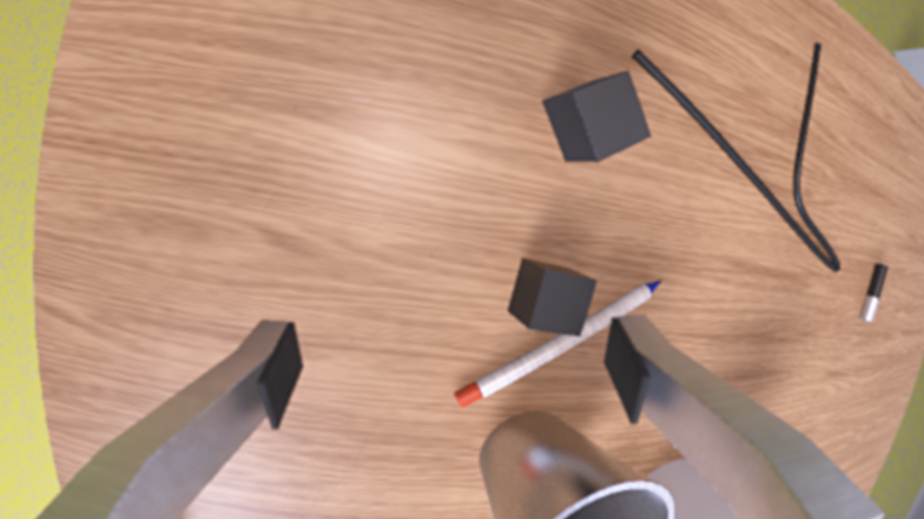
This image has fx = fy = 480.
- How deep is the spot at pixel [349, 412] relative to the fingertips, in the gripper's pointing direction? In meters, please.
- In the pointing direction, the distance still to close between the jaws and the spot at pixel [349, 412] is 0.050 m.
- How deep is the pen relative to the fingertips, in the gripper's pointing direction? In meters, please.
- In the pointing direction, the distance still to close between the jaws and the pen is 0.071 m.
- How deep is the spot at pixel [329, 158] relative to the fingertips, in the gripper's pointing direction? In meters, please.
- In the pointing direction, the distance still to close between the jaws and the spot at pixel [329, 158] is 0.075 m.
- How deep is the block located at [551, 297] relative to the fingertips, in the gripper's pointing direction? In meters, please.
- In the pointing direction, the distance still to close between the jaws and the block located at [551, 297] is 0.058 m.
- How deep is the block located at [598, 118] relative to the fingertips, in the gripper's pointing direction? In meters, please.
- In the pointing direction, the distance still to close between the jaws and the block located at [598, 118] is 0.074 m.
- How deep is the spot at pixel [711, 11] relative to the fingertips, in the gripper's pointing direction? In meters, please.
- In the pointing direction, the distance still to close between the jaws and the spot at pixel [711, 11] is 0.142 m.
